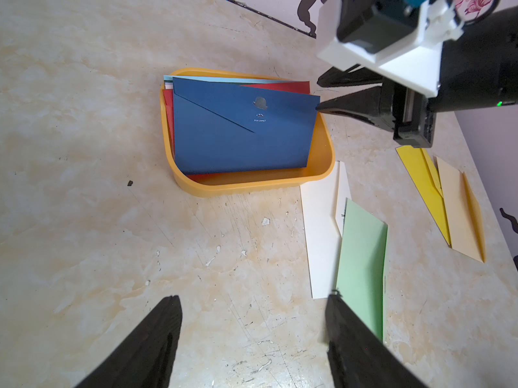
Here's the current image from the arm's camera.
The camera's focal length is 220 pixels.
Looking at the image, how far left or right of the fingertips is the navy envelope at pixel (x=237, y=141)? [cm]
Left 1.4 cm
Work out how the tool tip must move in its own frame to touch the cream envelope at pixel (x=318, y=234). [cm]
Right 11.4 cm; down 13.7 cm; forward 21.8 cm
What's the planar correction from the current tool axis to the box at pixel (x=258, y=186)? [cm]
Right 1.3 cm; down 3.3 cm
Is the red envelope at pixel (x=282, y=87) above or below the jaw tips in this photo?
Above
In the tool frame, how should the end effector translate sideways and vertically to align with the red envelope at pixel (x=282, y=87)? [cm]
Right 4.9 cm; up 6.5 cm
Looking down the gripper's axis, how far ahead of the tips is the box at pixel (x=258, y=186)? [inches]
Roughly 6.9 in
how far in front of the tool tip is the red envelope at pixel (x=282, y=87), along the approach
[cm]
Roughly 28.1 cm
